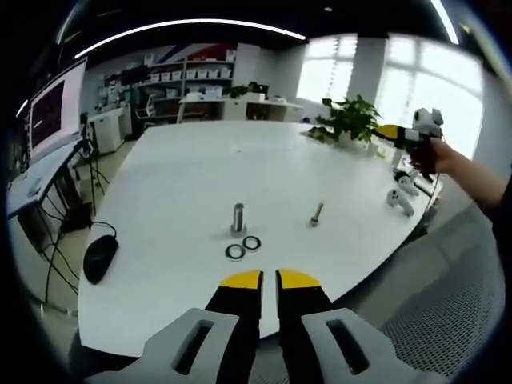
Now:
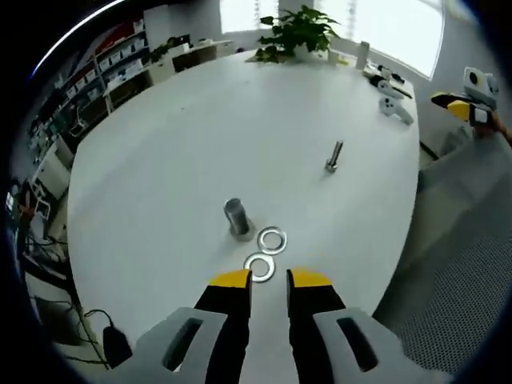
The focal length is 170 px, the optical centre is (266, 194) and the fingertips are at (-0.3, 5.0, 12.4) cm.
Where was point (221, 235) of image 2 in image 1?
[224, 228]
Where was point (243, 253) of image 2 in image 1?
[230, 242]
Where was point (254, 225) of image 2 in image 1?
[246, 229]
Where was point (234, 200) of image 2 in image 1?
[240, 204]
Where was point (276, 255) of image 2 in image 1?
[249, 252]
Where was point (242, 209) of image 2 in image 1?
[243, 210]
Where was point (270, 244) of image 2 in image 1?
[249, 245]
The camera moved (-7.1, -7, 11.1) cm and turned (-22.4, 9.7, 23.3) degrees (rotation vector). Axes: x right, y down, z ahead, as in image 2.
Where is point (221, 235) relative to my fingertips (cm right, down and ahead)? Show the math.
In image 1: (224, 228)
Lens distortion: small
Without the rotation = (224, 228) rotated by (22.4, -9.7, -23.3) degrees = (198, 183)
Shift in y = 183 - 235 = -52 px
Pixels from centre = 183 - 194 = -11 px
Depth = (focal length · move down - pixels from centre · move ahead) / shift = (170 · (-7) - (-11) · 11.1) / (-52) = (-1190 - (-122.1)) / (-52) = -1067.9 / (-52) = 20.5 cm
Right of the camera ≈ -5.8 cm
Down from the camera ≈ 5.2 cm
Offset = (right, down, depth) - fingertips = (-5.8, 5.2, 20.5) - (-0.3, 5.0, 12.4) = (-5.5, 0.2, 8.1) cm
Between the fingers? no
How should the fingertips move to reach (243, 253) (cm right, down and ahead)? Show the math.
In image 1: (230, 242)
Lens distortion: small
Without the rotation = (230, 242) rotated by (22.4, -9.7, -23.3) degrees = (210, 193)
Shift in y = 193 - 253 = -60 px
Pixels from centre = 193 - 194 = -1 px
Depth = (focal length · move down - pixels from centre · move ahead) / shift = (170 · (-7) - (-1) · 11.1) / (-60) = (-1190 - (-11.1)) / (-60) = -1178.9 / (-60) = 19.6 cm
Right of the camera ≈ -2.8 cm
Down from the camera ≈ 7.1 cm
Offset = (right, down, depth) - fingertips = (-2.8, 7.1, 19.6) - (-0.3, 5.0, 12.4) = (-2.5, 2.1, 7.2) cm
Between the fingers? no
